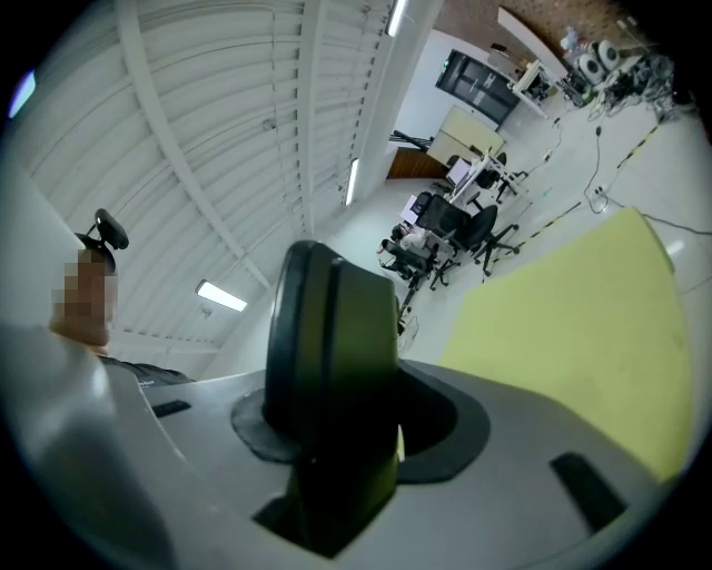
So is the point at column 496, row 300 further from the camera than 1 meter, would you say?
Nope.
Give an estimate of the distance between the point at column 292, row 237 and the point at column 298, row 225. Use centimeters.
Approximately 29 centimeters.
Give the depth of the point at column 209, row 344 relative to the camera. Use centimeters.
Approximately 242 centimeters.
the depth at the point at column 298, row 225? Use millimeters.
Approximately 3148 millimeters.
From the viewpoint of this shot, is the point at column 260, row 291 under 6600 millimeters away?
Yep.
